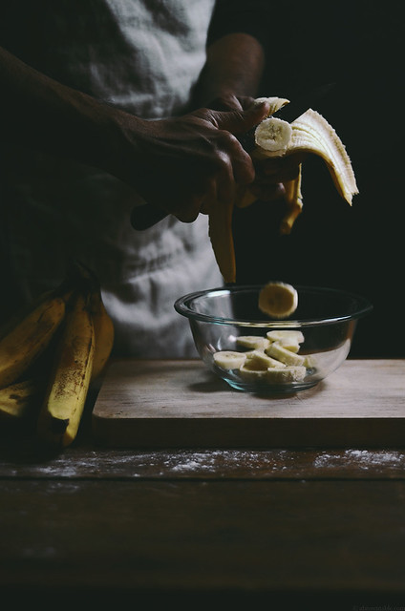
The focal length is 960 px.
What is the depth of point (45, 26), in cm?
93.8
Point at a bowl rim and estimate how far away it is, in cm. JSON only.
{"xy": [271, 323], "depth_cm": 79.2}
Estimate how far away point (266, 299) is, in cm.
89.2
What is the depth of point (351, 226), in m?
1.24
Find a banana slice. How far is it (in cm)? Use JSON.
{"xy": [278, 300], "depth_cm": 88.7}
